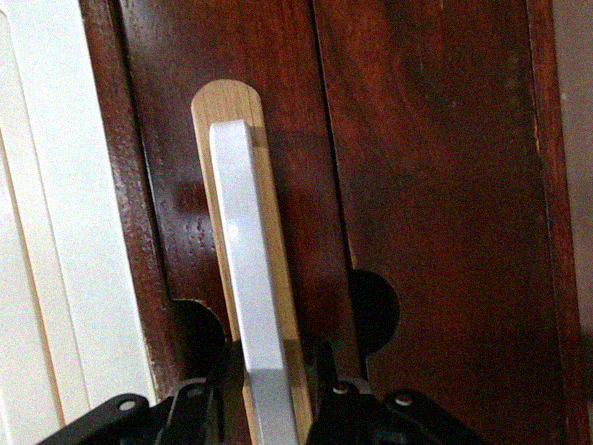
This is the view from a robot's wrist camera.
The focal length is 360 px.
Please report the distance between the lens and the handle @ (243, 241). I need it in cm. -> 12.7 centimetres
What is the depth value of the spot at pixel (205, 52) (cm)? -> 14.7 centimetres
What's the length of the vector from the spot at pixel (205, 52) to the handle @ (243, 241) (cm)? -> 8.2 centimetres
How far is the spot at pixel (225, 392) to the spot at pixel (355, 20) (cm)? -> 15.6 centimetres
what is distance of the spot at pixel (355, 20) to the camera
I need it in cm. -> 15.0 centimetres
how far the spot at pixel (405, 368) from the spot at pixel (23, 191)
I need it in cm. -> 18.3 centimetres
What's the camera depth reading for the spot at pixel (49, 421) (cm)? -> 15.7 centimetres
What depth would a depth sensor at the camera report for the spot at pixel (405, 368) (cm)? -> 16.7 centimetres
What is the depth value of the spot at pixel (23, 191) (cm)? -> 14.8 centimetres
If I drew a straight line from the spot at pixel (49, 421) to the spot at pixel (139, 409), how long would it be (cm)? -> 8.6 centimetres
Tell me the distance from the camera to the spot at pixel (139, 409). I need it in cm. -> 10.6 centimetres
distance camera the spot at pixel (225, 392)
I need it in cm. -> 12.8 centimetres
